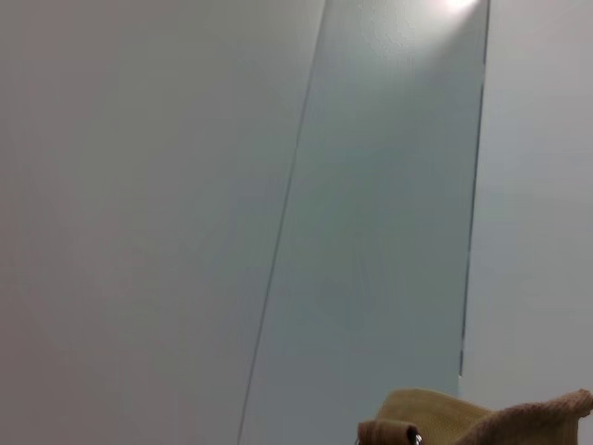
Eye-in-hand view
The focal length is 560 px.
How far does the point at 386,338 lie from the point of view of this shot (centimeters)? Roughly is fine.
I'd estimate 72 centimeters.

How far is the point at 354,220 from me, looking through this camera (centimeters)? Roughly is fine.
71 centimeters or so.

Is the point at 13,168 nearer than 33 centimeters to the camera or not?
No.

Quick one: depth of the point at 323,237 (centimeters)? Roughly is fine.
67 centimeters or so.

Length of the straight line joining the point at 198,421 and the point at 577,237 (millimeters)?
approx 611 millimeters

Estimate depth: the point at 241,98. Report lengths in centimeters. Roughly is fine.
Somewhere near 59 centimeters.

